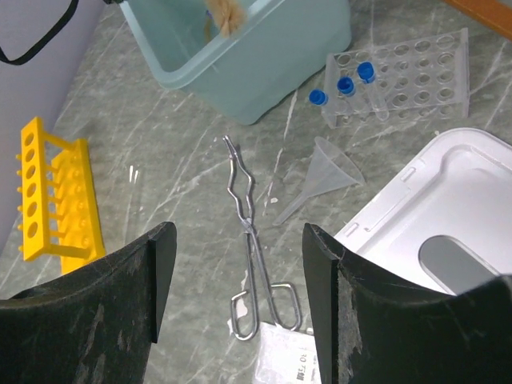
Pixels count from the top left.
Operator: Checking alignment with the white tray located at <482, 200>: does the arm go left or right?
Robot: right
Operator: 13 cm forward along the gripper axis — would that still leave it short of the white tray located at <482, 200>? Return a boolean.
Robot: false
